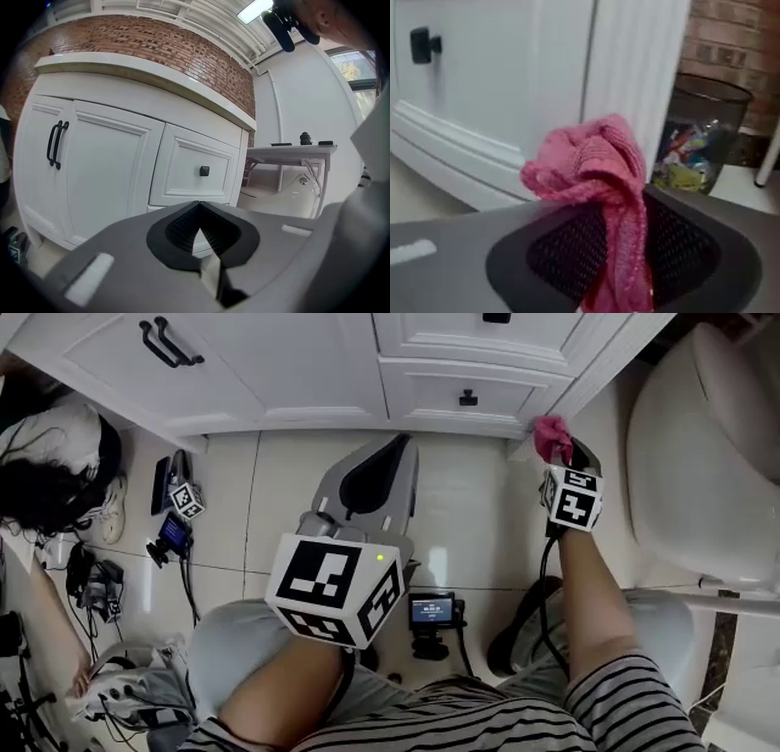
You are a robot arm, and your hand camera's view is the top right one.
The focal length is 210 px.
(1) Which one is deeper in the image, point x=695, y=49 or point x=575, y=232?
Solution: Checking point x=575, y=232 against point x=695, y=49, the farther from the camera turns out to be point x=695, y=49.
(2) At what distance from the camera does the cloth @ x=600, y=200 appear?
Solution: As far as I can tell, the cloth @ x=600, y=200 is 4.1 inches from the camera.
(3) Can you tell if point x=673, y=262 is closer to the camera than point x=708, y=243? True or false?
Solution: False
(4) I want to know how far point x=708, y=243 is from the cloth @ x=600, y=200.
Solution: Between point x=708, y=243 and the cloth @ x=600, y=200, the distance is 2.1 inches.
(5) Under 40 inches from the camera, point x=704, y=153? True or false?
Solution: True
